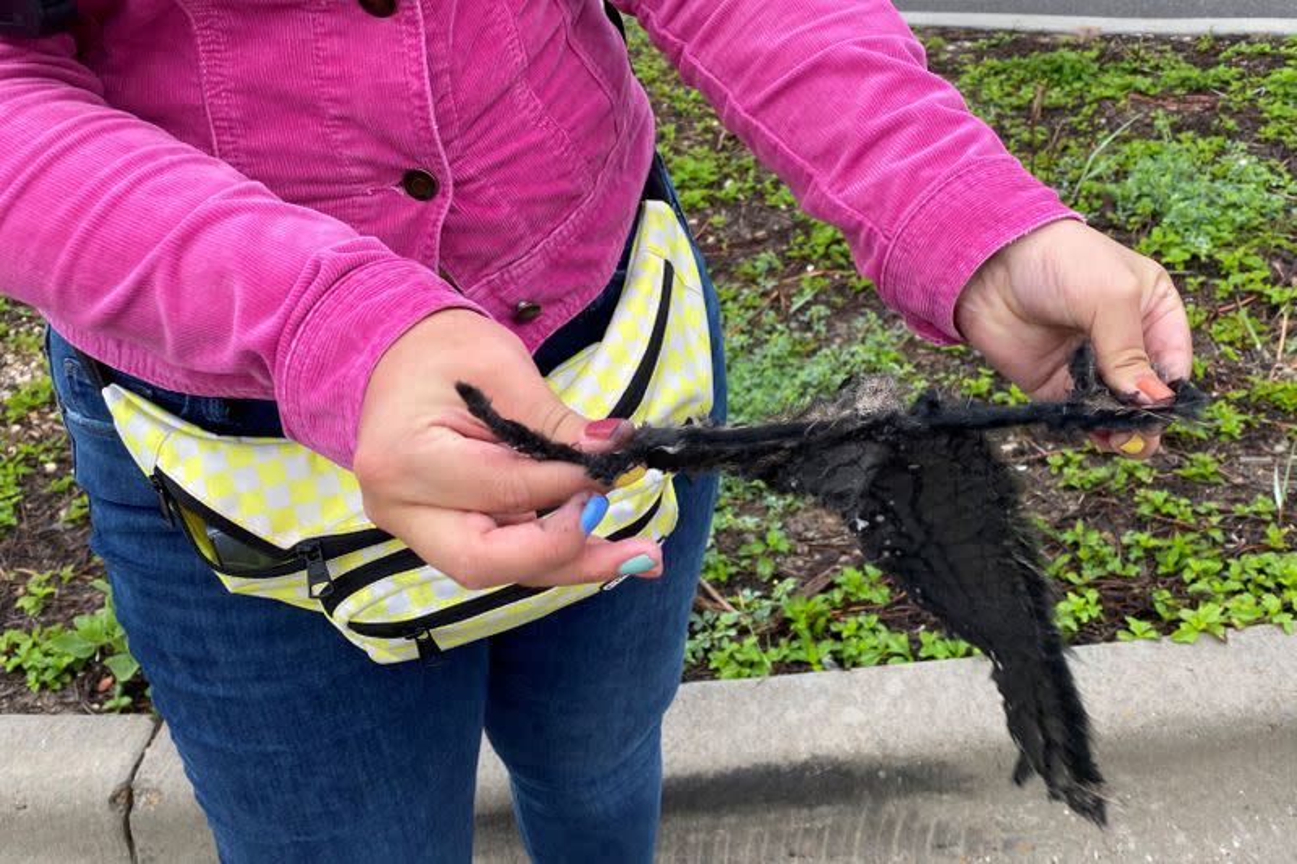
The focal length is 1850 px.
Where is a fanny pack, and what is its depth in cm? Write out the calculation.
Location: (367, 566)
Edges: (206, 561), (707, 367)
Apparent size = √((707 - 206)² + (561 - 367)²) = 537 px
Physical size ≈ 31.4 cm
Depth = focal length × physical size / apparent size = 1850 × 31.4 / 537 = 108.2 cm
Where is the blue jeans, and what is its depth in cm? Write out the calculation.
Location: (385, 723)
Edges: (117, 602), (657, 767)
Apparent size = √((657 - 117)² + (767 - 602)²) = 565 px
Physical size ≈ 35.3 cm
Depth = focal length × physical size / apparent size = 1850 × 35.3 / 565 = 115.6 cm
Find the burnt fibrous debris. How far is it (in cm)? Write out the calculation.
Location: (920, 522)
Edges: (459, 386), (1088, 723)
Apparent size = √((1088 - 459)² + (723 - 386)²) = 714 px
Physical size ≈ 40.5 cm
Depth = focal length × physical size / apparent size = 1850 × 40.5 / 714 = 104.9 cm
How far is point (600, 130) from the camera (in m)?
1.139
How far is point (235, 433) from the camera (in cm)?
106.5
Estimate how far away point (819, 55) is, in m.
1.114
